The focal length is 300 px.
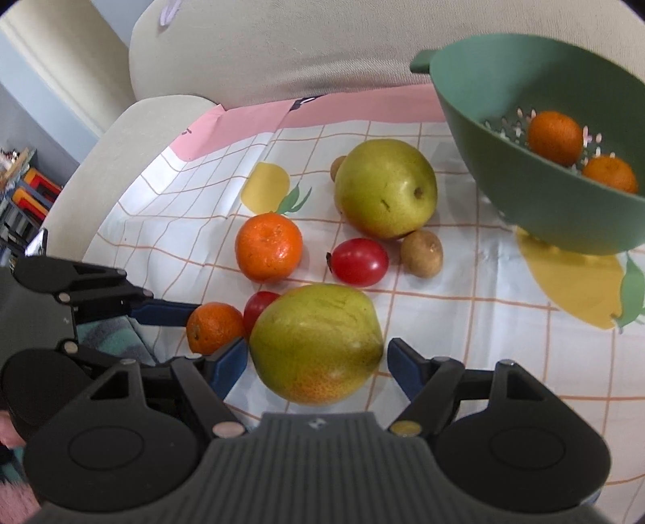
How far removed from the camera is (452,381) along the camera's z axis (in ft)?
0.266

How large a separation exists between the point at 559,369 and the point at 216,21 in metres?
0.557

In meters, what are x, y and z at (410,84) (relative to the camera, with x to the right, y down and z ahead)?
(0.113, -0.227, 0.305)

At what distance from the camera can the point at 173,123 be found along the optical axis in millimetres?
414

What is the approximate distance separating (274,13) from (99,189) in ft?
1.174

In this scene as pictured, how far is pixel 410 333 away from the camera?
16.2cm

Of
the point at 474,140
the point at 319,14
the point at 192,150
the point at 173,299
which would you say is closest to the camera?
the point at 474,140

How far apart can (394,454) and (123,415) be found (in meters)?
0.057

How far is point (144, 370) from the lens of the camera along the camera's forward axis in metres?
0.085

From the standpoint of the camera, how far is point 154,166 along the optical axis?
1.177 feet

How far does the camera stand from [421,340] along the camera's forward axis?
158mm

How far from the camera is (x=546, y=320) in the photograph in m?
0.131

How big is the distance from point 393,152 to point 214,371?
14.1 cm

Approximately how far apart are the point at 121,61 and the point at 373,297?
2.058m

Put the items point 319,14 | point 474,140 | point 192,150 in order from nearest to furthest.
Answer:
point 474,140, point 319,14, point 192,150

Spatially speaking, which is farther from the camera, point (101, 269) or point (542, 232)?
point (101, 269)

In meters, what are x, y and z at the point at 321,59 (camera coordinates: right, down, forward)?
(0.004, -0.278, 0.328)

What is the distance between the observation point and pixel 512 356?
5.18 inches

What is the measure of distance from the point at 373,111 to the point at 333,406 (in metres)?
0.267

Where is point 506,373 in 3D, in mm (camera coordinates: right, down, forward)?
(61, 33, 79)

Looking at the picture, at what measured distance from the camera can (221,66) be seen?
1.261 ft

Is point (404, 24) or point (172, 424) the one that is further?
point (404, 24)

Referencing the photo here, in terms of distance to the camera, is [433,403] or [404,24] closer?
[433,403]
